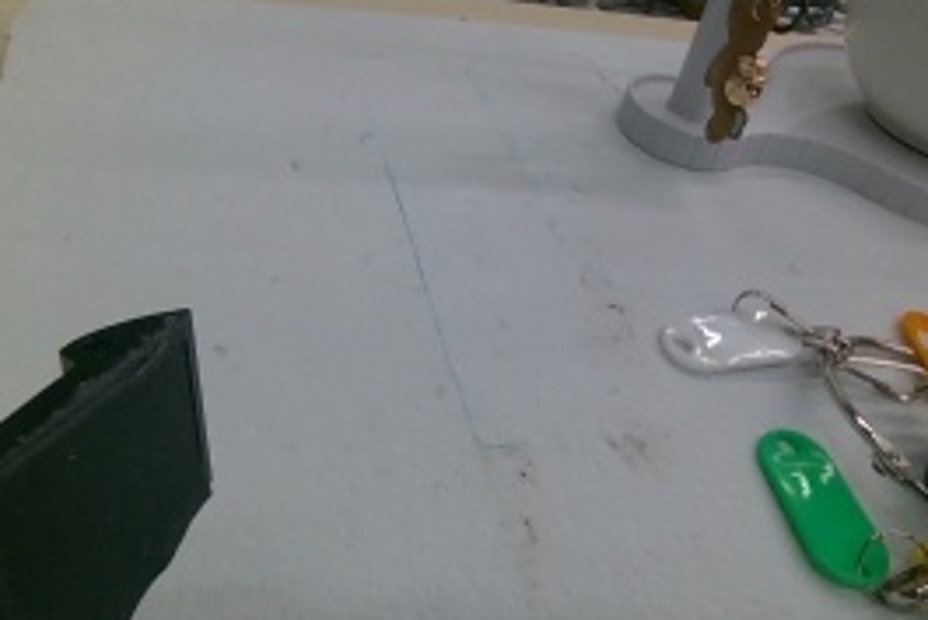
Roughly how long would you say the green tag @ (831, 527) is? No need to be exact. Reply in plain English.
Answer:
The length of the green tag @ (831, 527) is about 5 cm.
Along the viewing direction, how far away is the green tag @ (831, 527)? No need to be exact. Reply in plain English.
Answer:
From the viewpoint of this photo, the green tag @ (831, 527) is 20 cm away.
